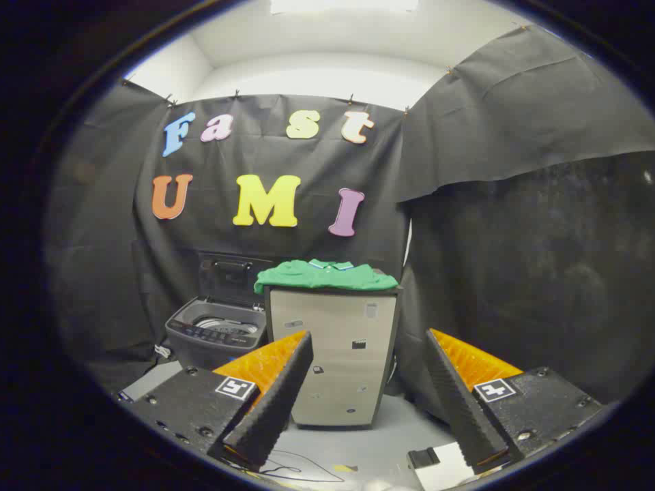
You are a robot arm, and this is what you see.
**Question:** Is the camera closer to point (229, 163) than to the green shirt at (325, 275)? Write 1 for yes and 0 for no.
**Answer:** 0

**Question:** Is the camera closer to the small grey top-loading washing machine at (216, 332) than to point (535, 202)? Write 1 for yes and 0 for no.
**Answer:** 0

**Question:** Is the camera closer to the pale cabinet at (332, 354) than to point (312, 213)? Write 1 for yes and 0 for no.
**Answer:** 1

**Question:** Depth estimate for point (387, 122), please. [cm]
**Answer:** about 117.1 cm

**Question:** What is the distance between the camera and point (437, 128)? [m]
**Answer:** about 0.762 m

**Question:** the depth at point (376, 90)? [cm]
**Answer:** about 107.6 cm

